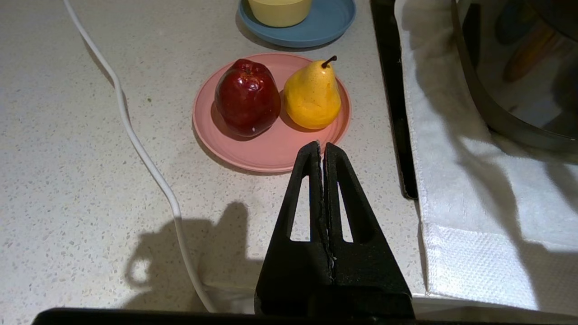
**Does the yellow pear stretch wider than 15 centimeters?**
no

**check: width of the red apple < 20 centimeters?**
yes

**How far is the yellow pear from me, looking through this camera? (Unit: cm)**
33.1 centimeters

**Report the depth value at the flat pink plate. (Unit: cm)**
36.2 centimeters

